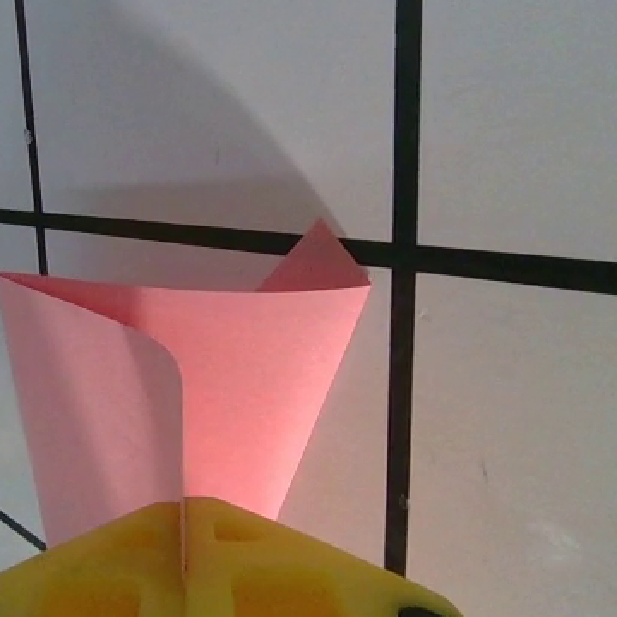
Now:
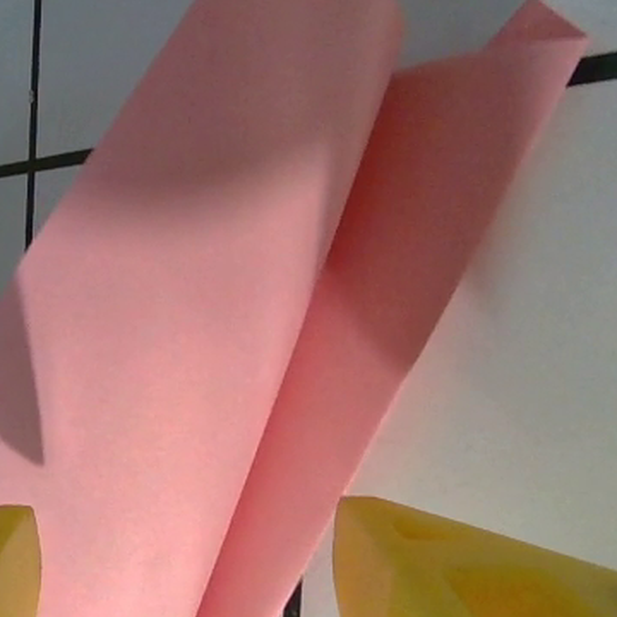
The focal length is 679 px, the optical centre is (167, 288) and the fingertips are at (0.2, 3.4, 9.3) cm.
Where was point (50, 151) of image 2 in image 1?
[56, 210]
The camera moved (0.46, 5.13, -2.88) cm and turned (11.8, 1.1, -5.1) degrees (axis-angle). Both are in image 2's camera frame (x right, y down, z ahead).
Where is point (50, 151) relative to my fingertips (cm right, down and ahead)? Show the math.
Match in image 1: (56, 210)
Lens distortion: small
Without the rotation = (56, 210) rotated by (-11.8, -1.1, 5.1) degrees = (44, 340)
Disparity in y = 340 - 151 = 189 px
Pixels from centre = 340 - 288 = 52 px
Depth = (focal length · move down - pixels from centre · move ahead) / disparity = (679 · 5.13 - 52 · (-2.88)) / 189 = (3483.27 - (-149.76)) / 189 = 3633.03 / 189 = 19.2 cm
Right of the camera = (x - centre x) · depth / focal length = (50 - 167) · 19.2 / 679 = -3.3 cm
Down from the camera = (y - centre y) · depth / focal length = (151 - 288) · 19.2 / 679 = -3.9 cm
Offset = (right, down, depth) - fingertips = (-3.3, -3.9, 19.2) - (0.2, 3.4, 9.3) = (-3.5, -7.3, 9.9) cm
Between the fingers? no
